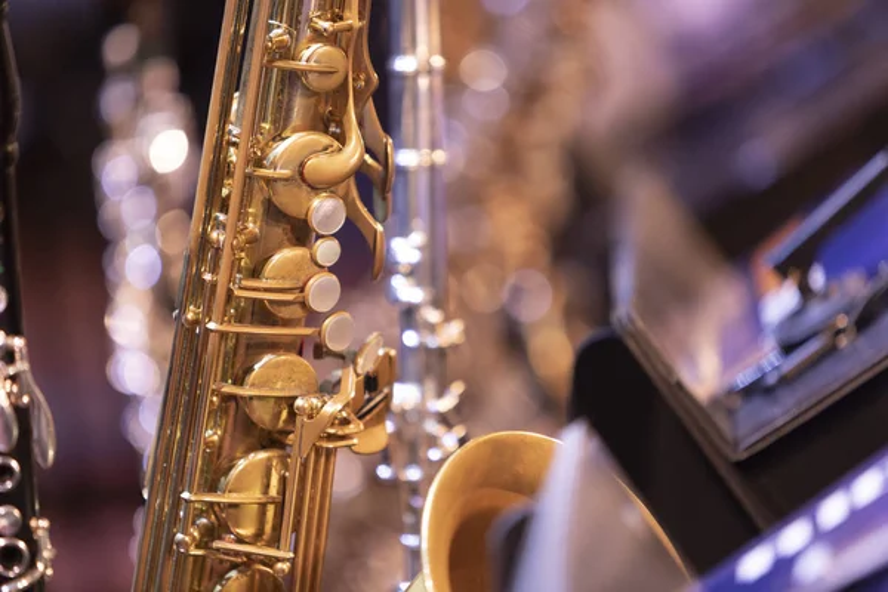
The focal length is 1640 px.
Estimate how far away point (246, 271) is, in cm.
67.4
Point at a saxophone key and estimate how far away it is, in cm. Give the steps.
Pixel: (281, 381)
Endpoints: (259, 426), (296, 355)
Apparent size = √((296 − 259)² + (426 − 355)²) = 80 px
True size ≈ 3.3 cm
Depth = focal length × true size ÷ apparent size = 1640 × 3.3 ÷ 80 = 67.7 cm
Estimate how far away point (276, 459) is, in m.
0.688
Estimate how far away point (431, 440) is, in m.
0.851
